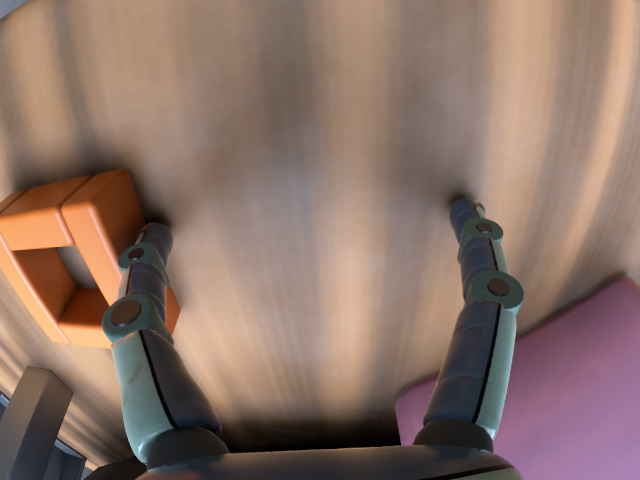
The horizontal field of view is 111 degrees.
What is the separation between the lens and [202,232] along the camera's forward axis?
3.89 inches

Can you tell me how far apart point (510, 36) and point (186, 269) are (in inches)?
4.84

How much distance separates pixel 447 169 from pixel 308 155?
40 millimetres

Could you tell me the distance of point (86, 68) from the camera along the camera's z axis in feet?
0.217

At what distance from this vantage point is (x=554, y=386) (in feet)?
0.349

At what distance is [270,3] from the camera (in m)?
0.062

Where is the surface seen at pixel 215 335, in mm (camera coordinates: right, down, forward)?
(-43, 40, 128)

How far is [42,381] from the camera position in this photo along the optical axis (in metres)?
0.147

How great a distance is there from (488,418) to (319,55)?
8.1 cm

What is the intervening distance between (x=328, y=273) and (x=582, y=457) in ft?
0.411

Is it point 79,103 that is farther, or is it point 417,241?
point 417,241

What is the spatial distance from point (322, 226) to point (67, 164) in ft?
0.280

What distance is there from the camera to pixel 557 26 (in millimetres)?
62

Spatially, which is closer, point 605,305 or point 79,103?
point 79,103

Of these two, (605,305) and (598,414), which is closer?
(598,414)

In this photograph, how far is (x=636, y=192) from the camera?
92 mm

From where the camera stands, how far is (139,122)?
0.253 feet

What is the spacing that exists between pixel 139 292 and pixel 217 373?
0.320ft

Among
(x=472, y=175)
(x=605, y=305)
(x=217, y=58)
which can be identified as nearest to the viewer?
(x=217, y=58)

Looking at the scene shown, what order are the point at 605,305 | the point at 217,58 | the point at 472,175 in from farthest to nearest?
1. the point at 605,305
2. the point at 472,175
3. the point at 217,58

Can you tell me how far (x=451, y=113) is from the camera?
0.079 m

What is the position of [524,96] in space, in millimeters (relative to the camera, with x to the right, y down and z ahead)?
(58, -41, 75)

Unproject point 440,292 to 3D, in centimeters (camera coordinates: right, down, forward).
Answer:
(4.5, 2.0, 11.7)
